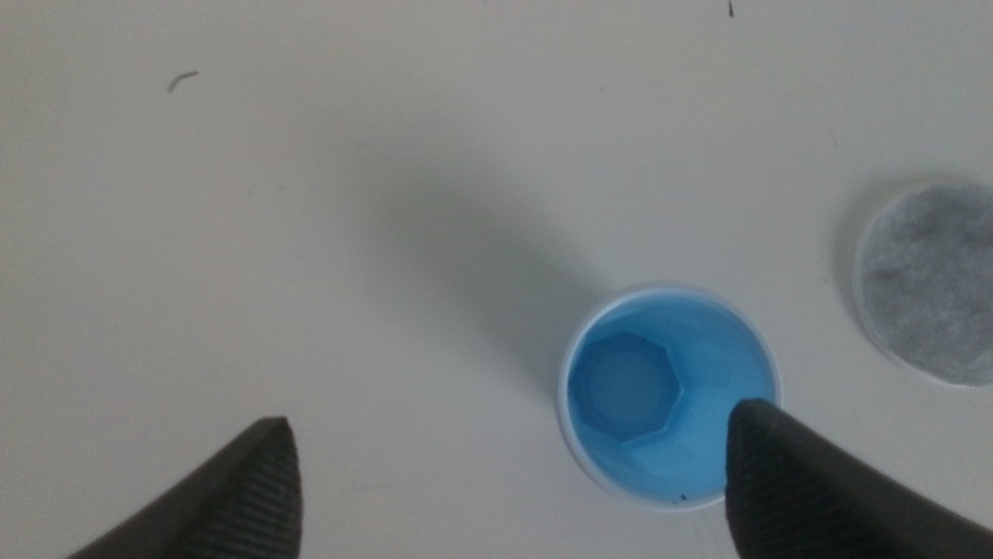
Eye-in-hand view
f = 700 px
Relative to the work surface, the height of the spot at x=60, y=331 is 0 millimetres.
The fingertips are 175 millimetres off the work surface.
